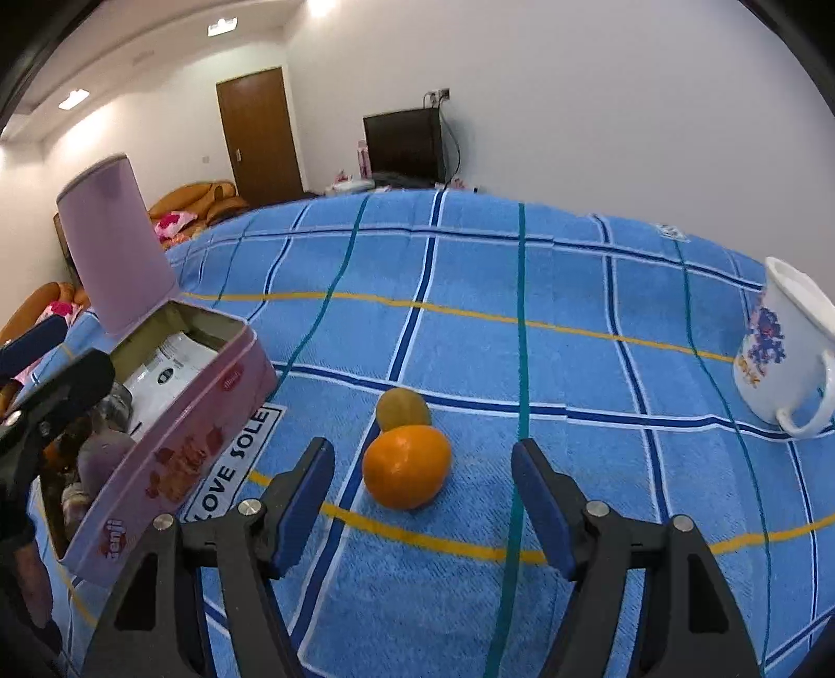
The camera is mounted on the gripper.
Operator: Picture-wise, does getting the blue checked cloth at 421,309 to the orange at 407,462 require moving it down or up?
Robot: down
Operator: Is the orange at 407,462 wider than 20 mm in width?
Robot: yep
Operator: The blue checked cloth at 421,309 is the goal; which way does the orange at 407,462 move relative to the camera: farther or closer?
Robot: farther
